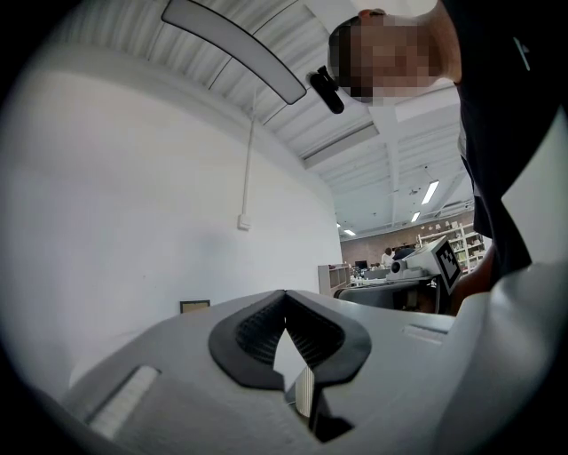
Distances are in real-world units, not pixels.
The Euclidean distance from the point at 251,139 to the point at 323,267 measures 1.56 metres.
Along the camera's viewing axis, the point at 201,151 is 0.74 metres out.
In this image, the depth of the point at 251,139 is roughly 1.16 metres.
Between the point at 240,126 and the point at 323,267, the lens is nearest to the point at 240,126.
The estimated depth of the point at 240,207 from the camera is 0.90 metres.
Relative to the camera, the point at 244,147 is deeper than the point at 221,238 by 0.33 metres.
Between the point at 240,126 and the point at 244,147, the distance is 0.27 metres.
